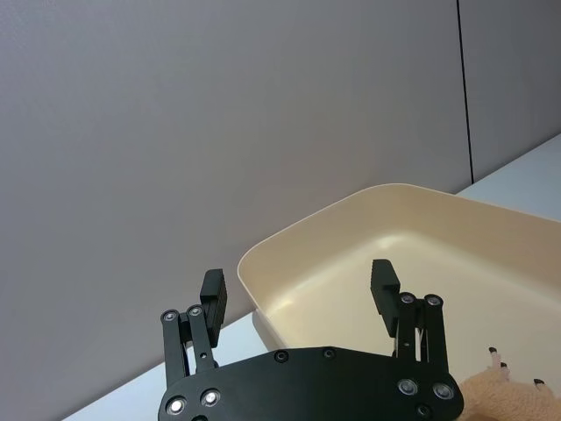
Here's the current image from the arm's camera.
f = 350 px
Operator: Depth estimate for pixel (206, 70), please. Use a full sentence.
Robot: Relative to the camera, pixel (206, 70) sits at a depth of 336 millimeters.
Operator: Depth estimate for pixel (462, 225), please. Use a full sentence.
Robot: Relative to the camera, pixel (462, 225) sits at a depth of 376 millimeters.
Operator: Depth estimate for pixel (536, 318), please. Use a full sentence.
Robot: Relative to the camera, pixel (536, 318) sits at a depth of 304 millimeters.
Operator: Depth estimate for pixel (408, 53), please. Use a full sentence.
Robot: Relative to the camera, pixel (408, 53) sits at a depth of 443 millimeters.
